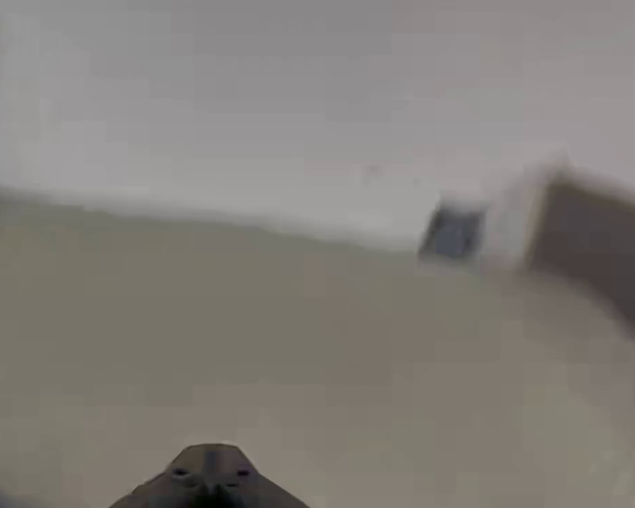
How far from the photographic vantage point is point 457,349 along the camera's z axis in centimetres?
67.8

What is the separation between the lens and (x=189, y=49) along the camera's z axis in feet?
2.908

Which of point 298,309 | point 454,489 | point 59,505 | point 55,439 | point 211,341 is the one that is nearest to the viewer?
point 59,505

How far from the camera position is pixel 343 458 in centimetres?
36.4

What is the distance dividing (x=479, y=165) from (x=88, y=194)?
111.2 centimetres

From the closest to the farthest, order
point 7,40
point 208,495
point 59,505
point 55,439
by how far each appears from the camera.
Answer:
point 208,495, point 59,505, point 55,439, point 7,40

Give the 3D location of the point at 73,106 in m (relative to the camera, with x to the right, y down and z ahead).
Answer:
(-0.660, -0.436, 0.895)

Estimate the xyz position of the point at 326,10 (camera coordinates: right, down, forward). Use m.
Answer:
(0.056, -0.617, 0.887)

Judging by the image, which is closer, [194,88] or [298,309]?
[298,309]

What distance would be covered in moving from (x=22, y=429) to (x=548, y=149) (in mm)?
1318

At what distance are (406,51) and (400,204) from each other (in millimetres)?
409

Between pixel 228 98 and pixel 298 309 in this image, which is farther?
pixel 228 98

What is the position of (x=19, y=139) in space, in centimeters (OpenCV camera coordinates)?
(-87.8, -37.5, 90.9)

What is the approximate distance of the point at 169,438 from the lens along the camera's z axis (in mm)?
321

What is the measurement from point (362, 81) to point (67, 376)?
91.9 cm

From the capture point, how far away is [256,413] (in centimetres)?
39.6

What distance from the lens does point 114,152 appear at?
95.4 centimetres

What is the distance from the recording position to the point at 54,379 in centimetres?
33.6

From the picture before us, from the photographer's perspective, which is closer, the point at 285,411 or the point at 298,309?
the point at 285,411

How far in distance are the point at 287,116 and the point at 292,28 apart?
233 millimetres

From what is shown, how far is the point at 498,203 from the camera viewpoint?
1.077m

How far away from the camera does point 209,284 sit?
712 millimetres

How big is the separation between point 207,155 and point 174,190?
0.444 ft
